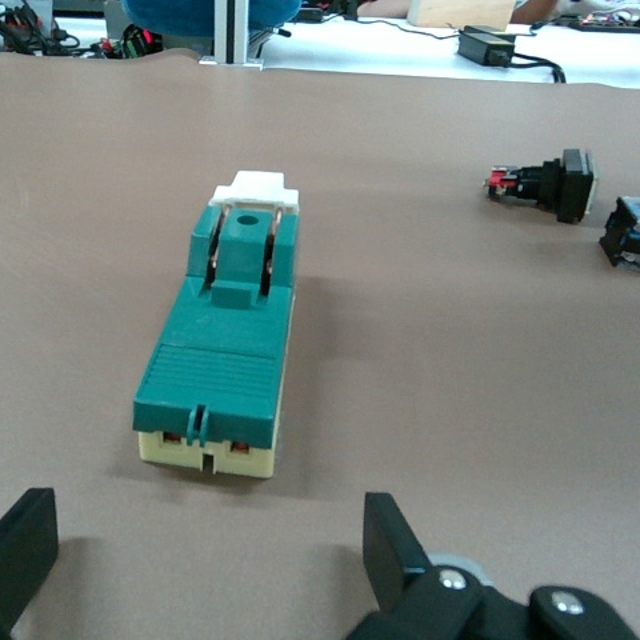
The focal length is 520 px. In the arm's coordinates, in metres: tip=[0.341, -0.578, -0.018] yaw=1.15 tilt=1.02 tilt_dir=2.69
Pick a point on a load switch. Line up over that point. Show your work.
Load switch: pixel (222, 340)
Where the gripper would land: (211, 521)
Offset right in the picture ≈ 0.002 m
Offset up in the picture ≈ 0.045 m
Picture right, in the arm's axes = (cos(yaw), sin(yaw)) = (cos(1.15), sin(1.15)) = (0.408, 0.913)
Picture up, in the arm's axes = (-sin(yaw), cos(yaw)) = (-0.913, 0.408)
Move = offset right · picture right + offset up · picture up = 0.002 · (0.408, 0.913) + 0.045 · (-0.913, 0.408) = (-0.040, 0.020) m
New position = tip + move = (0.341, -0.578) + (-0.040, 0.020) = (0.301, -0.558) m
Distance to move = √((-0.040)² + 0.020²) = 0.045 m
Lined up before moving (within 0.02 m)? 0.045 ≥ 0.02, so no
